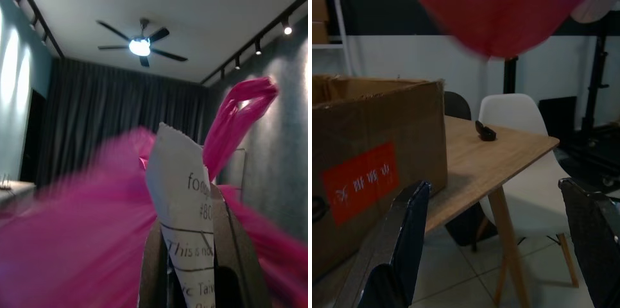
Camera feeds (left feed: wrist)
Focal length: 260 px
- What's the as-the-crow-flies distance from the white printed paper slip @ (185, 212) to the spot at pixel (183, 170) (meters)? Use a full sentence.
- The actual distance between the white printed paper slip @ (185, 212) and the spot at pixel (183, 170) is close to 0.011 meters.
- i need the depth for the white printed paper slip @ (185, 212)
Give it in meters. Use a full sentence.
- The distance from the camera to the white printed paper slip @ (185, 212) comes out to 0.066 meters.
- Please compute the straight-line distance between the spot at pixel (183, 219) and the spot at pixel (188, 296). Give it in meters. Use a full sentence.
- The spot at pixel (183, 219) and the spot at pixel (188, 296) are 0.020 meters apart.
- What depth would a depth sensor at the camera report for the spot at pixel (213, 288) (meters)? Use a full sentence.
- Seen from the camera, the spot at pixel (213, 288) lies at a depth of 0.065 meters.
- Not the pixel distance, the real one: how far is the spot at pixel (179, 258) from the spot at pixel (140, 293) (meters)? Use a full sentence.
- distance from the spot at pixel (179, 258) to the spot at pixel (140, 293) is roughly 0.013 meters
